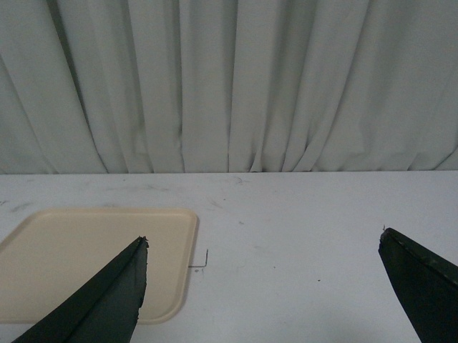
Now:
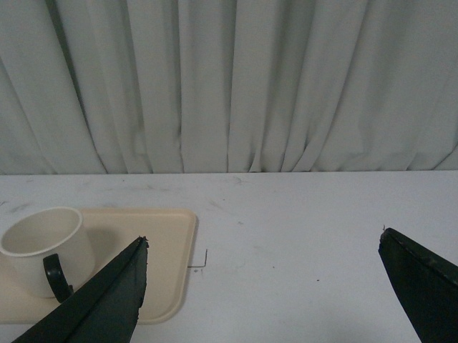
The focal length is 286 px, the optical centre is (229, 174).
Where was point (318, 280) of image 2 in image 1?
[318, 280]
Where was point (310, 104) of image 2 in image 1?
[311, 104]
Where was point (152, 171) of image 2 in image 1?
[152, 171]
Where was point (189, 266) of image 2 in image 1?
[190, 266]
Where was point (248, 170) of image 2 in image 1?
[249, 170]
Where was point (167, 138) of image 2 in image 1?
[168, 137]
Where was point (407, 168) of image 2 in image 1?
[408, 169]
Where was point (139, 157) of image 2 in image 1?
[139, 157]
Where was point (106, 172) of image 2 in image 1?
[107, 172]
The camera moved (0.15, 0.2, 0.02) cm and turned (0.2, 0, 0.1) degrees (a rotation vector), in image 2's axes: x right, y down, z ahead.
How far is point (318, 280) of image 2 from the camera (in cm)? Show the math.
In image 1: (318, 280)
Lens distortion: small
Without the rotation = (318, 280) rotated by (-0.2, 0, -0.1) degrees = (318, 281)
Disparity in y = 281 - 280 = 1 px, too small to triangulate
Estimated depth ~ 40.1 cm
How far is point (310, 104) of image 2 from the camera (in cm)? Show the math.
In image 1: (311, 104)
Lens distortion: small
Without the rotation = (311, 104) rotated by (-0.2, 0, -0.1) degrees = (311, 105)
Disparity in x = 311 - 310 = 1 px, too small to triangulate
Estimated depth ~ 53.6 cm
